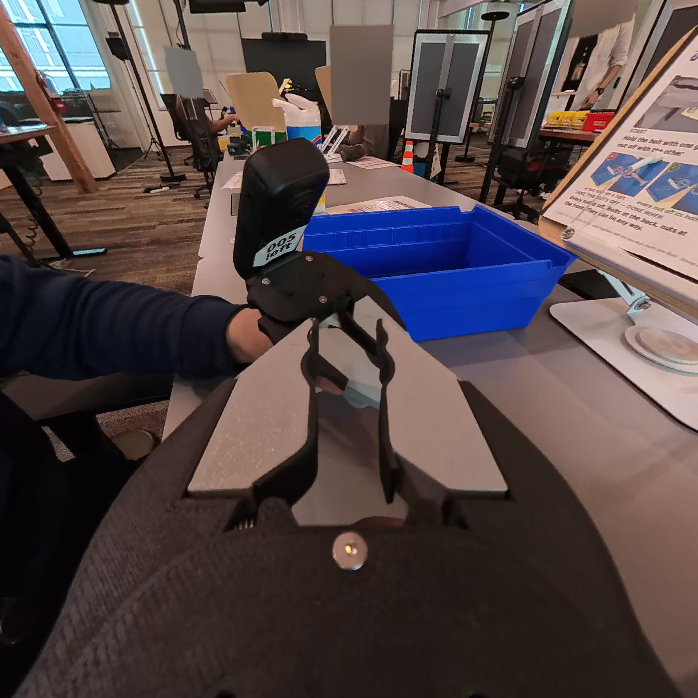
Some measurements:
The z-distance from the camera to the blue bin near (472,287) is 0.32 meters.
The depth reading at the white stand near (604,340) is 0.37 meters.
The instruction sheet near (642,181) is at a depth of 0.29 meters.
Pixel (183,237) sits 2.76 meters from the camera.
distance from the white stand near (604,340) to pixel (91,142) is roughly 6.22 meters
